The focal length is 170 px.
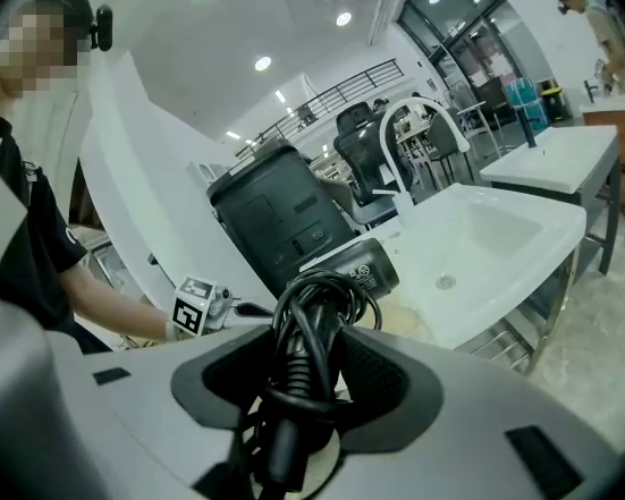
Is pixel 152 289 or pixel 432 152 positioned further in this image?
pixel 432 152

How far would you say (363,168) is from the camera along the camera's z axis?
126.7 cm

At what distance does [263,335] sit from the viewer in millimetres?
84

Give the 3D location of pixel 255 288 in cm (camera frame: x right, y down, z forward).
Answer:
(-26.4, 18.1, 77.2)

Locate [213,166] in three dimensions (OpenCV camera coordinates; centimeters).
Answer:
(-144.2, -121.9, 214.1)

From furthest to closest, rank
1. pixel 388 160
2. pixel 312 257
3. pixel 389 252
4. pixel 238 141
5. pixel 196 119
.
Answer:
1. pixel 238 141
2. pixel 196 119
3. pixel 312 257
4. pixel 389 252
5. pixel 388 160

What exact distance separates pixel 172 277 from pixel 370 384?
0.80m

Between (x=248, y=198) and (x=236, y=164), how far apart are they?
16.6cm

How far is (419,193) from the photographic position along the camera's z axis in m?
1.90

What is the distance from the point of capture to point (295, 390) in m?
0.07

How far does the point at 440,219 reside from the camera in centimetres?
47.8

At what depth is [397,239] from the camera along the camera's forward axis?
52.2 centimetres

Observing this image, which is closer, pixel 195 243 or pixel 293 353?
pixel 293 353

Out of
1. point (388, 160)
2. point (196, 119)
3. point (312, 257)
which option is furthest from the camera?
point (196, 119)

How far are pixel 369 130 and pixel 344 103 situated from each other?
501.0 cm

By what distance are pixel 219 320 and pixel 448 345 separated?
52.1 centimetres

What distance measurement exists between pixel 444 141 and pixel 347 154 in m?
1.00

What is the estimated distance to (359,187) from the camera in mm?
1416

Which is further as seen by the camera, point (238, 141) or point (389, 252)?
point (238, 141)

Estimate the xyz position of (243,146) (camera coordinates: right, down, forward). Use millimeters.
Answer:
(-2449, -3644, 5249)

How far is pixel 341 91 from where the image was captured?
167.81 inches

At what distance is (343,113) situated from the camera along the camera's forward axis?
1.08m

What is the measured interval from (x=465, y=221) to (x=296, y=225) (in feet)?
2.24
